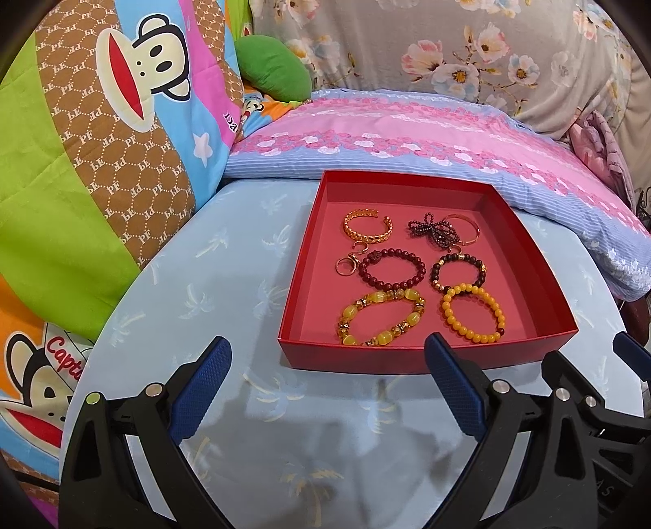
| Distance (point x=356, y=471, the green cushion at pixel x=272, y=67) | 36.7 in. |
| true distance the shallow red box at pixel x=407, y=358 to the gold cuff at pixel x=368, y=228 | 7.2 in. |
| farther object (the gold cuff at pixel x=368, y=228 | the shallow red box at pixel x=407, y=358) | The gold cuff. |
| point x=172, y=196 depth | 11.4 in. |
